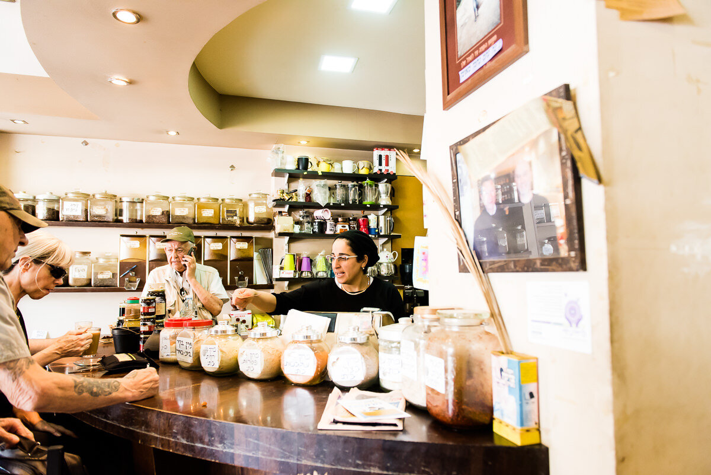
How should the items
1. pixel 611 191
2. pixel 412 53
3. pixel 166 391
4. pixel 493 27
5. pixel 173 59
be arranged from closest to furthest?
pixel 611 191
pixel 493 27
pixel 166 391
pixel 173 59
pixel 412 53

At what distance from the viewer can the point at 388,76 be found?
12.1 ft

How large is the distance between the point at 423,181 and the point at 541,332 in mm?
542

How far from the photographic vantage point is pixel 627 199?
2.71ft

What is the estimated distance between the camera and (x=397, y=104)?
4.33m

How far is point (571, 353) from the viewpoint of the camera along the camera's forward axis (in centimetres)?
87

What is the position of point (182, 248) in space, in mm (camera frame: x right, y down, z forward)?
(-1487, 97, 3637)

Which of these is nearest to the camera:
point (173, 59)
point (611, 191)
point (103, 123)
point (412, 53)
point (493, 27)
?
point (611, 191)

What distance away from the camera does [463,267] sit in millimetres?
1199

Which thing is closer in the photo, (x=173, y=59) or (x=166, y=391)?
(x=166, y=391)

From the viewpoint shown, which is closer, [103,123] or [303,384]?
[303,384]

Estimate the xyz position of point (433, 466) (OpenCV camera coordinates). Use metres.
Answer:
(0.17, 0.50, 0.93)

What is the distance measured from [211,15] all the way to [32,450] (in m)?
2.08

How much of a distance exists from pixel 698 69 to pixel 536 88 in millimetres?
318

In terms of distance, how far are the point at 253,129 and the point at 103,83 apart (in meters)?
1.37

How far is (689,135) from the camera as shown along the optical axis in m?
0.87

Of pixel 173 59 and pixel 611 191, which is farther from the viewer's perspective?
pixel 173 59

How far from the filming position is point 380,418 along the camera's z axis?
40.3 inches

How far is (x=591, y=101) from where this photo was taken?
84 cm

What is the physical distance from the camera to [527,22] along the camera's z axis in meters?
1.00

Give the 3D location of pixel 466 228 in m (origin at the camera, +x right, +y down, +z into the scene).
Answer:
(0.31, -0.02, 1.17)

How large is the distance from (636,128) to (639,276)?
292mm

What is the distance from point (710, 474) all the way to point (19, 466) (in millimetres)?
1870
